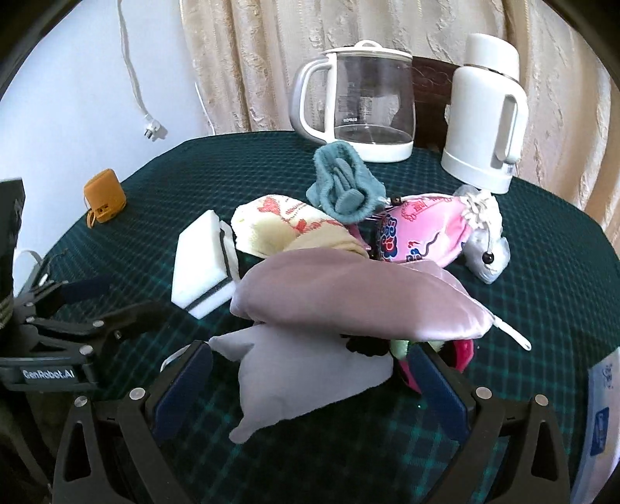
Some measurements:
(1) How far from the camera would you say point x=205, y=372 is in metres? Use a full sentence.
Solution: From the viewpoint of this photo, point x=205, y=372 is 0.097 metres away.
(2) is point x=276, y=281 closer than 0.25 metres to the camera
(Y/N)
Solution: Y
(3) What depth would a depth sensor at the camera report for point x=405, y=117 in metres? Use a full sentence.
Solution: From the lens, point x=405, y=117 is about 0.280 metres away.
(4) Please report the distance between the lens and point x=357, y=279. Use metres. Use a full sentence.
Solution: Point x=357, y=279 appears at a camera distance of 0.106 metres.
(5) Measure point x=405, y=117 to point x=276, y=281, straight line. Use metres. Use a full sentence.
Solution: A straight line from point x=405, y=117 to point x=276, y=281 would be 0.324 metres long.
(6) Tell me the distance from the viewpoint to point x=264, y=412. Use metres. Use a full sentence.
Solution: Relative to the camera, point x=264, y=412 sits at a depth of 0.093 metres.
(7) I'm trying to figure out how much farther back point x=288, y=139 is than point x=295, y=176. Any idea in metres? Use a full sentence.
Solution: Measured from the camera, point x=288, y=139 sits behind point x=295, y=176 by 0.130 metres.
